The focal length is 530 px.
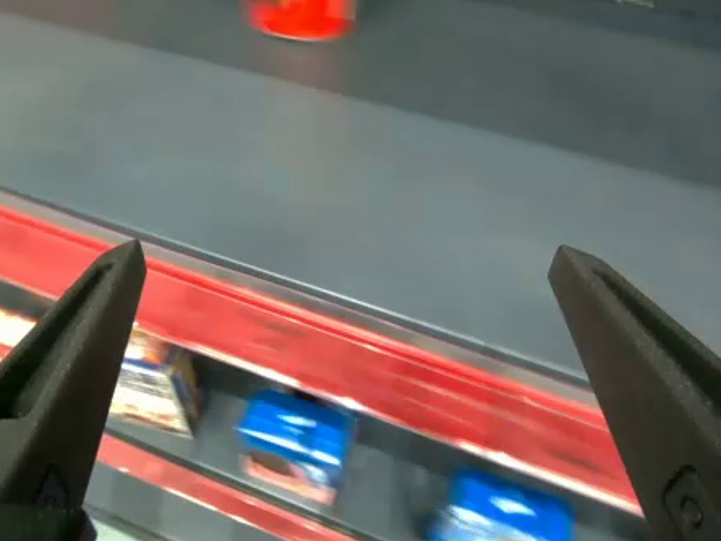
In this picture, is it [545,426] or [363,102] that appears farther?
[363,102]

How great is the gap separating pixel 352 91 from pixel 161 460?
1.310 ft

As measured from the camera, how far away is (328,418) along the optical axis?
1.444 ft

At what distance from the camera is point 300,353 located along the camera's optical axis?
0.769 ft

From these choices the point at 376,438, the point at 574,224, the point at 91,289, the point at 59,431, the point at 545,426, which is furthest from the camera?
the point at 376,438

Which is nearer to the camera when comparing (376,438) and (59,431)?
(59,431)

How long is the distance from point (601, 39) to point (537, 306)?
0.757 feet

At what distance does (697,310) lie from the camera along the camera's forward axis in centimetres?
26.7

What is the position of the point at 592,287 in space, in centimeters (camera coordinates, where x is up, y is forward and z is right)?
(-0.3, 11.0, 4.5)

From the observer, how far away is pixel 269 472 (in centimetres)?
47.6

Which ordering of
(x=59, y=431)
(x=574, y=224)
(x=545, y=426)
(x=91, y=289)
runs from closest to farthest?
(x=59, y=431)
(x=91, y=289)
(x=545, y=426)
(x=574, y=224)

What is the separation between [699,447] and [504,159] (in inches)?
9.59

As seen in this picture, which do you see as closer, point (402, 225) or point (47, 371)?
point (47, 371)

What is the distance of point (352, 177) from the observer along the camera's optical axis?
0.283 metres

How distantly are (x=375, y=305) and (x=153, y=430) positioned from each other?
1.245ft

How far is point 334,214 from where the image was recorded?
0.268 m

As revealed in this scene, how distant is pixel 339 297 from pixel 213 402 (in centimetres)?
35.2

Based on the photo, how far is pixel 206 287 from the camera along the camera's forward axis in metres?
0.238

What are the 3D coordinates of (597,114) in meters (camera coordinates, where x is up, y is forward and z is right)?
(0.094, 0.335, 0.141)

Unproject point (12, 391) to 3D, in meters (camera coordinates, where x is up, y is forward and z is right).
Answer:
(-0.019, 0.077, -0.054)

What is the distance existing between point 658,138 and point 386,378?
9.02 inches

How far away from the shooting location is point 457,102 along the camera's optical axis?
0.327 m

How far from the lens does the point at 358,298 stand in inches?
9.54
